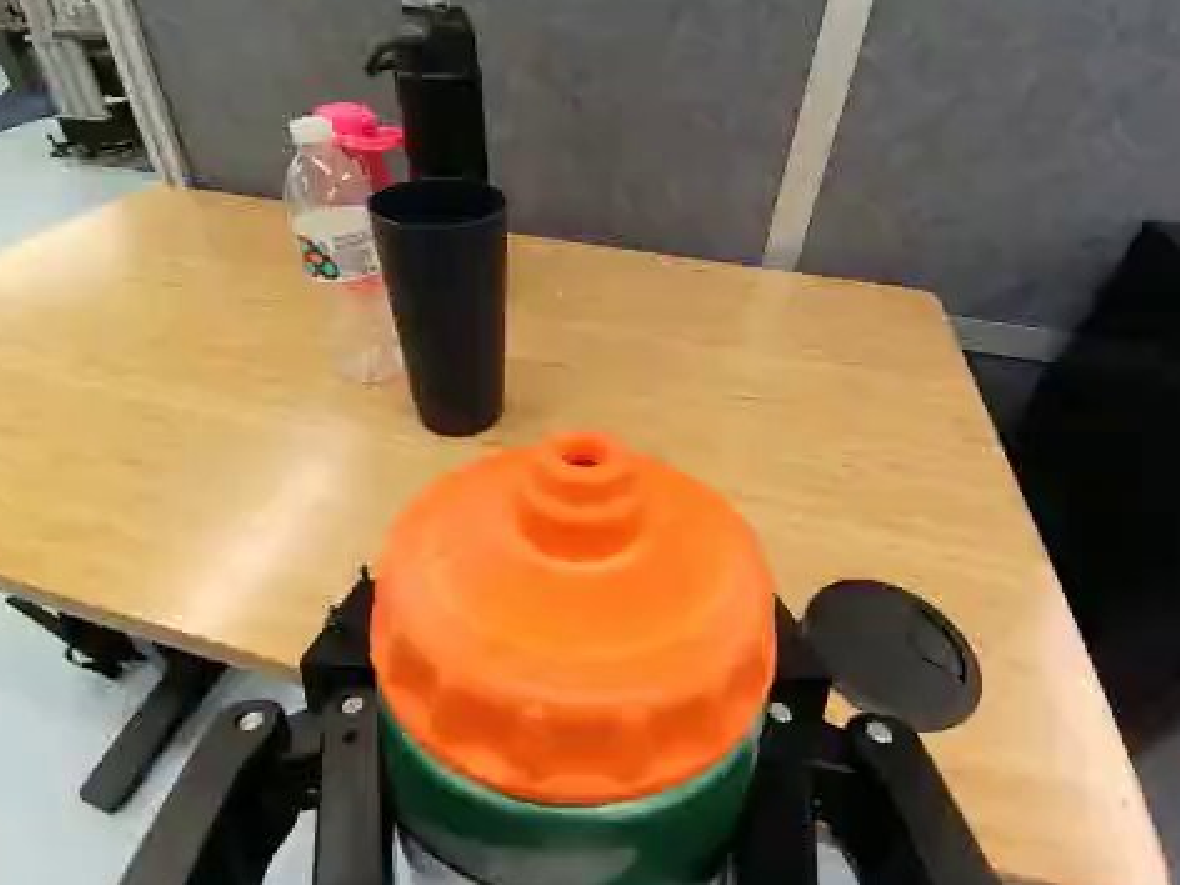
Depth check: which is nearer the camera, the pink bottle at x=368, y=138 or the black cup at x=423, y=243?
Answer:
Looks like the black cup.
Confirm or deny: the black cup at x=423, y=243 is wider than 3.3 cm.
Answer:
yes
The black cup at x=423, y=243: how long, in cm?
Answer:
17.8 cm end to end.
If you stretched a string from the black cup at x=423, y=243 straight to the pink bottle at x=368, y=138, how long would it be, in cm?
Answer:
The distance is about 26.1 cm.
